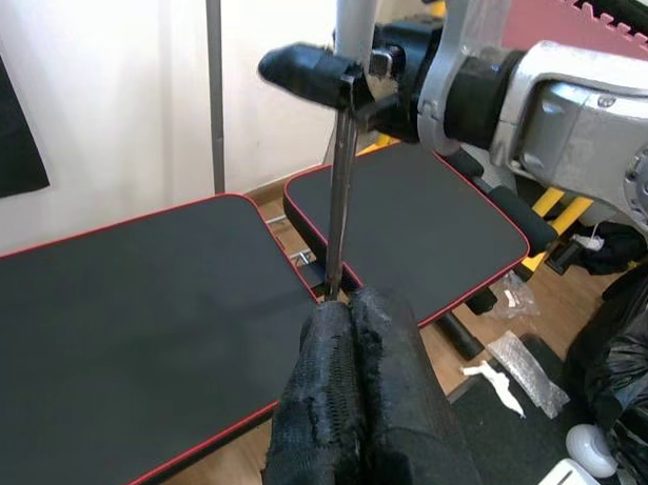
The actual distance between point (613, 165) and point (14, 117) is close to 0.656 metres.
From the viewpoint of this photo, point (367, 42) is 0.216 metres away.
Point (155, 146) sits 0.789 metres from the camera.
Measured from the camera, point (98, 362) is 0.386 metres away.
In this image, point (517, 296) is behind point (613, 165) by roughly 0.867 metres.
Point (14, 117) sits 0.553 metres from the camera.
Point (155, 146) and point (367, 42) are 0.666 metres apart.
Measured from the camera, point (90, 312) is 0.412 metres away.
